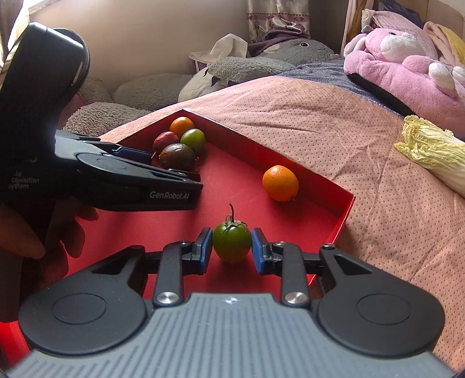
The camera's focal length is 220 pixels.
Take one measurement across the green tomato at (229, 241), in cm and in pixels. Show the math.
Actual size ≈ 2.8 cm
Opposite edges: (220, 258), (242, 221)
Apparent size = √((242 - 220)² + (258 - 221)²) = 43 px
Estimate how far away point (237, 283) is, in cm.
15.6
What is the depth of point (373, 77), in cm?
35.2
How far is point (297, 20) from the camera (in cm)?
100.5
